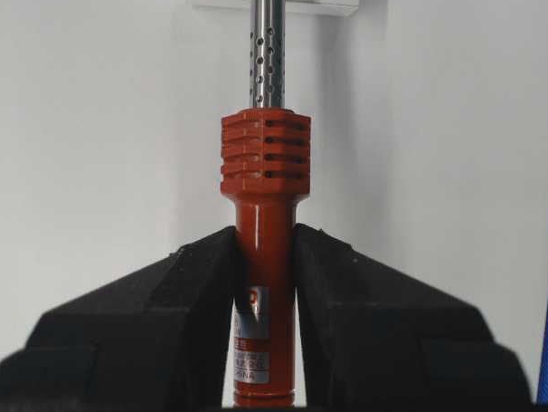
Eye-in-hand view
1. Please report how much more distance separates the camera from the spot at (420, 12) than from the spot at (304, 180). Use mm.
~62 mm
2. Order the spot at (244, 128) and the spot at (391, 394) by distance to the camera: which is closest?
the spot at (391, 394)
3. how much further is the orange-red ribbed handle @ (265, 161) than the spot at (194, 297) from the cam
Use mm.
~60 mm
